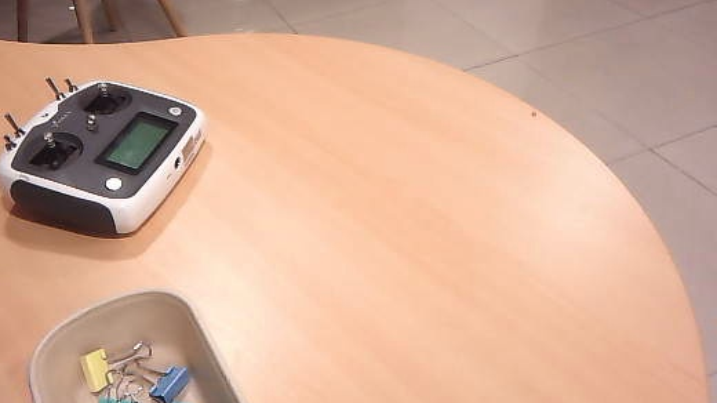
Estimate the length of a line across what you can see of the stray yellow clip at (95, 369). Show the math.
Physical size ~ 2.7 cm
Endpoints: (91, 352), (101, 390)
Size in the image = sqrt((101 - 91)**2 + (390 - 352)**2) = 39 px
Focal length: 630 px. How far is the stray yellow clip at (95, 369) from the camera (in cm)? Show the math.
Distance from the camera = focal length * physical size / size in the image = 630 * 2.7 / 39 = 43.6 cm
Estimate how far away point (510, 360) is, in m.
0.444
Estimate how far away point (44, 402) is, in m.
0.392
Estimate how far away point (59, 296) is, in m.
0.514
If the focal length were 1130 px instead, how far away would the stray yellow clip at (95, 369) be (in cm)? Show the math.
Distance from the camera = focal length * physical size / size in the image = 1130 * 2.7 / 39 = 78.2 cm
